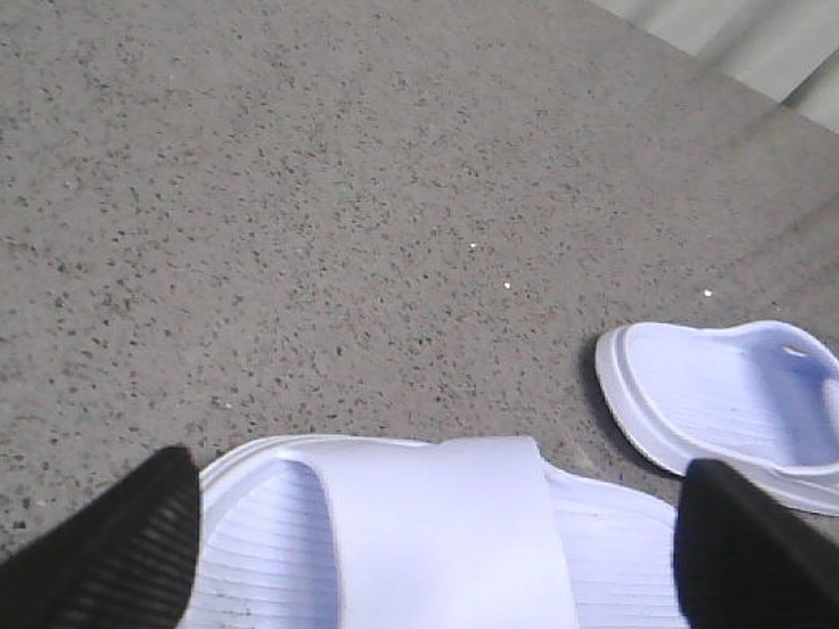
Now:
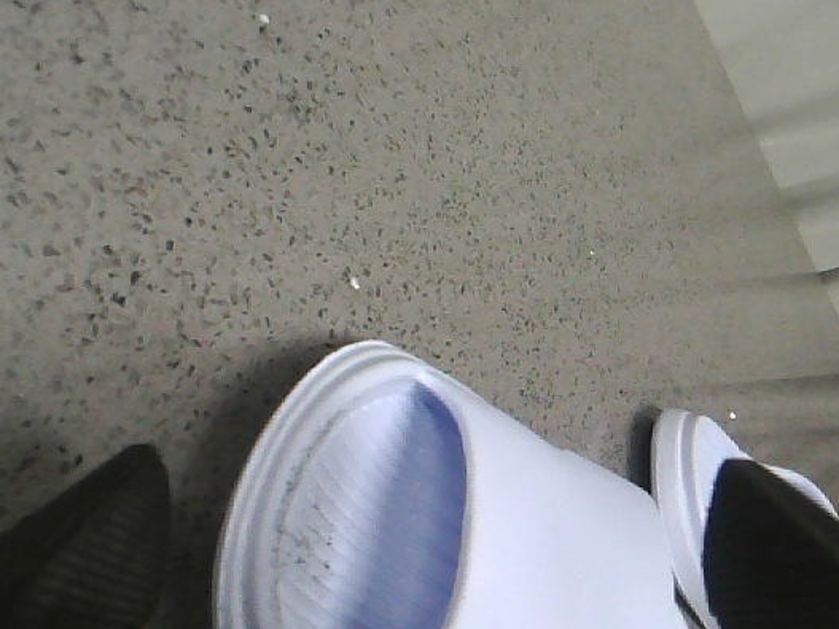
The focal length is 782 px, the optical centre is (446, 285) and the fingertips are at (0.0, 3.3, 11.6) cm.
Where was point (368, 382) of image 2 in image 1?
[231, 484]
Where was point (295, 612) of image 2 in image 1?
out of view
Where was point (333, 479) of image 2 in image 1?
[232, 567]
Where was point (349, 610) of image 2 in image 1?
out of view
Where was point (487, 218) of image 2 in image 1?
[343, 281]
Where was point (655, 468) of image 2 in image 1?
[605, 391]
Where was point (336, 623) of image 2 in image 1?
out of view
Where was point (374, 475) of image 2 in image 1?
[280, 543]
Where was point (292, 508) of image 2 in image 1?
[192, 608]
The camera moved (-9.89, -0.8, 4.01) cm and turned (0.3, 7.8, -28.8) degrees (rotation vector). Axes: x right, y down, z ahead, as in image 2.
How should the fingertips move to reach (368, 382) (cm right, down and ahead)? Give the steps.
Same point in image 1: (231, 484)
Lens distortion: small
Corrected for the turn = (231, 484) rotated by (-0.3, -7.8, 28.8) degrees = (39, 337)
Disparity in x = 39 - 368 = -329 px
Pixels from centre = 39 - 446 = -407 px
Depth = (focal length * move right - pixels from centre * move ahead) / disparity = (782 * (-9.89) - (-407) * 4.01) / (-329) = (-7733.98 - (-1632.07)) / (-329) = -6101.91 / (-329) = 18.5 cm
Right of the camera = (x - centre x) * depth / focal length = (368 - 446) * 18.5 / 782 = -1.8 cm
Down from the camera = (y - centre y) * depth / focal length = (382 - 285) * 18.5 / 782 = 2.3 cm
Offset = (right, down, depth) - fingertips = (-1.8, 2.3, 18.5) - (0.0, 3.3, 11.6) = (-1.8, -1.0, 6.9) cm
If I closed now, would that point be between the fingertips? no
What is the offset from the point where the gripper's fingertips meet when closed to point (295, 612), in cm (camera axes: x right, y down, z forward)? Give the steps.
Same point in image 1: out of view, so can't triangulate
Depth by eye ≈ 16.0 cm
Right of the camera = (x - centre x) * depth / focal length = (295 - 446) * 16.0 / 782 = -3.1 cm
Down from the camera = (y - centre y) * depth / focal length = (612 - 285) * 16.0 / 782 = 6.7 cm
Offset = (right, down, depth) - fingertips = (-3.1, 6.7, 16.0) - (0.0, 3.3, 11.6) = (-3.1, 3.4, 4.4) cm
If I closed now, would that point be between the fingertips? no
